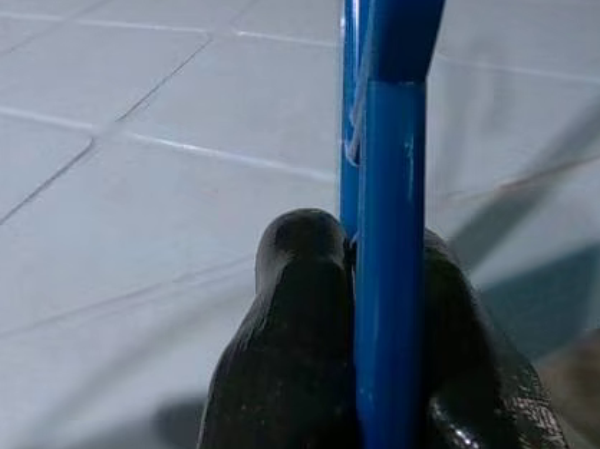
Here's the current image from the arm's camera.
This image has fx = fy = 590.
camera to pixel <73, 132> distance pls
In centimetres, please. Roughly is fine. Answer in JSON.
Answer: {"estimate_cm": 25}
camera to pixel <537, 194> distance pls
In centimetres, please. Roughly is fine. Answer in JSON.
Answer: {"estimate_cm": 19}
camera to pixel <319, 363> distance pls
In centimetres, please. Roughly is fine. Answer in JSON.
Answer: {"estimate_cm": 6}
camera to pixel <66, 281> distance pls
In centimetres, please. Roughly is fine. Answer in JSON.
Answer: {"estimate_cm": 17}
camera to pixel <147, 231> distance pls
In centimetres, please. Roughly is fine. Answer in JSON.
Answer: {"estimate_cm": 19}
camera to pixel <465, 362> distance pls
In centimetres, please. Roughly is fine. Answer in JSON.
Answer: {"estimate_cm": 6}
